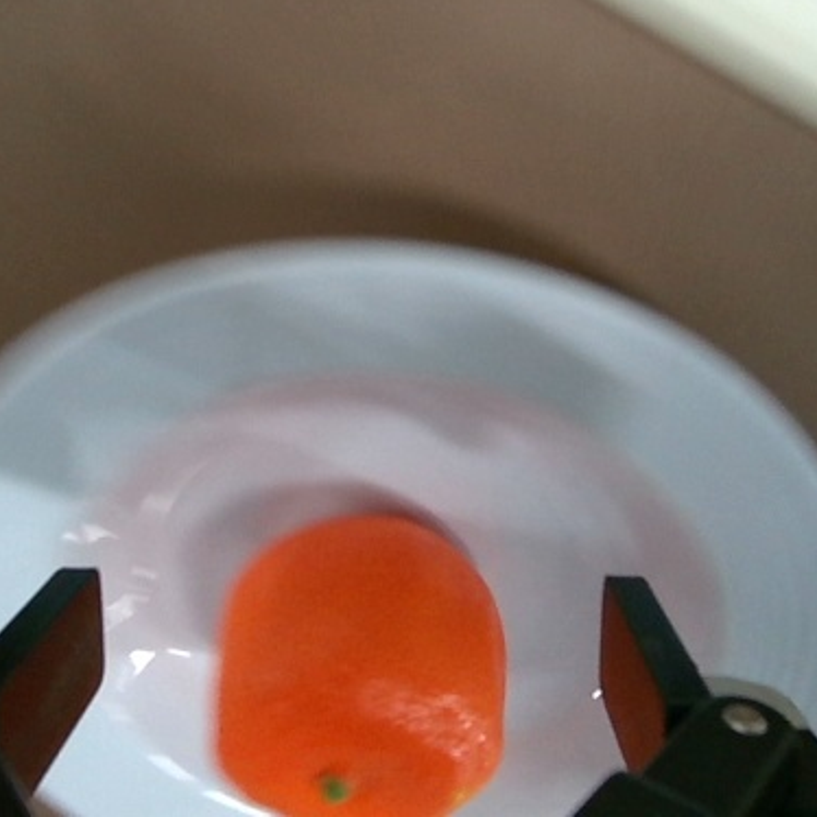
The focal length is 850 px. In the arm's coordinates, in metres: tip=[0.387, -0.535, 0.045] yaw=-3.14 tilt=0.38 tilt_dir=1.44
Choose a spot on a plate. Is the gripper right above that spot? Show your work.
Plate: at (750, 490)
Going straight down, the gripper lands at: (372, 481)
Gap right in the image ≈ 0.085 m
Gap up in the image ≈ 0.008 m
Image right, in the arm's axes = (cos(yaw), sin(yaw)) = (cos(-3.14), sin(-3.14)) = (-1.000, -0.002)
Image up, in the arm's axes = (-sin(yaw), cos(yaw)) = (0.002, -1.000)
Move = gap right × image right + gap up × image up = 0.085 × (-1.000, -0.002) + 0.008 × (0.002, -1.000) = (-0.085, -0.008) m
New position = tip + move = (0.387, -0.535) + (-0.085, -0.008) = (0.302, -0.543) m
Distance to move = √((-0.085)² + (-0.008)²) = 0.085 m
Lined up (within 0.02 m)? 0.085 ≥ 0.02, so no
